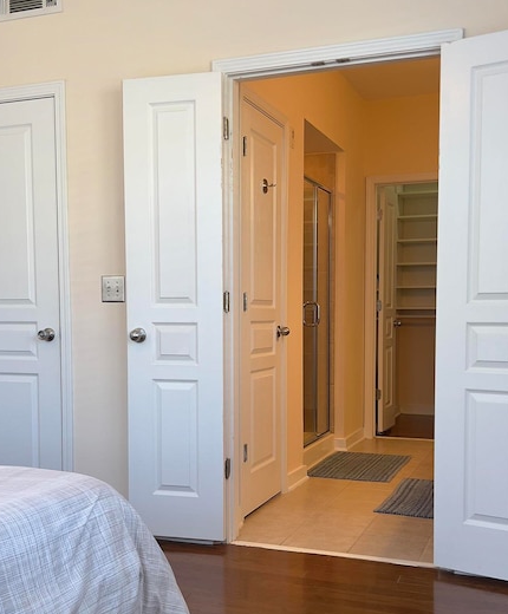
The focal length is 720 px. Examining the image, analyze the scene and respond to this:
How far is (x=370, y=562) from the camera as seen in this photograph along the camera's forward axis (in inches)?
120

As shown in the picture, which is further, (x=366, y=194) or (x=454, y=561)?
(x=366, y=194)

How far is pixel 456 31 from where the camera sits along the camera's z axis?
2.94 metres

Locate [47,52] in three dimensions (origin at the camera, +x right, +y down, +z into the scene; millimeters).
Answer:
(-1055, -1303, 3658)

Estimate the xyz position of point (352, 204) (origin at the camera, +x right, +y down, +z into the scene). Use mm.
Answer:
(801, -830, 5826)

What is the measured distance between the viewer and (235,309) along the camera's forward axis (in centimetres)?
338

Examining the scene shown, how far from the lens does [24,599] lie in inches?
52.8

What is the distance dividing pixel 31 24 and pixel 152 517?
101 inches

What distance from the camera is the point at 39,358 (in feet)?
12.1

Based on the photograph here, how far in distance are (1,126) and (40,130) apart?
24 cm

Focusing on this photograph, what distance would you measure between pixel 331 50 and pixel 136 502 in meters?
2.24

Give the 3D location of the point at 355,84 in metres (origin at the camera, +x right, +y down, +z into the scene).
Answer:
(0.80, -1.77, 5.70)

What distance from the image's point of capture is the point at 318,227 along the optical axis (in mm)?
5442

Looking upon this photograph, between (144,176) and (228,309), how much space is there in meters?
0.73

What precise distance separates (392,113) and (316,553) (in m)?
4.15

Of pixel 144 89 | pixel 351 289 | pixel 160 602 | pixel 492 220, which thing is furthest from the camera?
pixel 351 289

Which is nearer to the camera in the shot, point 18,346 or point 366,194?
point 18,346

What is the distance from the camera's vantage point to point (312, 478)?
4.66 m

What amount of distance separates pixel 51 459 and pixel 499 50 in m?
2.81

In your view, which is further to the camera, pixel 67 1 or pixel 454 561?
pixel 67 1

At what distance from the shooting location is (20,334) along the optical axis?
3743mm

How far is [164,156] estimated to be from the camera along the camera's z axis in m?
3.30

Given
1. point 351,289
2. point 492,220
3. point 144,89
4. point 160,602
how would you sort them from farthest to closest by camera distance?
1. point 351,289
2. point 144,89
3. point 492,220
4. point 160,602
